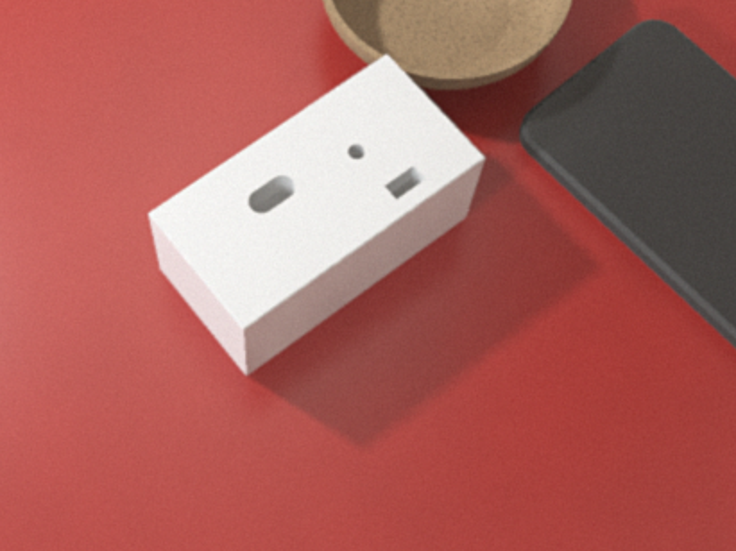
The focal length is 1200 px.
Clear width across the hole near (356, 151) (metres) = 0.006
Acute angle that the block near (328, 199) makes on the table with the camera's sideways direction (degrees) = 39
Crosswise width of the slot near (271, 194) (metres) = 0.009
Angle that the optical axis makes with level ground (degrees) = 66
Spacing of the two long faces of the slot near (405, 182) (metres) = 0.006
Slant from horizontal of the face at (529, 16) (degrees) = 37
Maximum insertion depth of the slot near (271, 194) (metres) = 0.011
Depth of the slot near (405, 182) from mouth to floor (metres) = 0.010
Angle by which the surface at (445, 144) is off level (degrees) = 0
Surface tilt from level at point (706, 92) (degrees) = 0
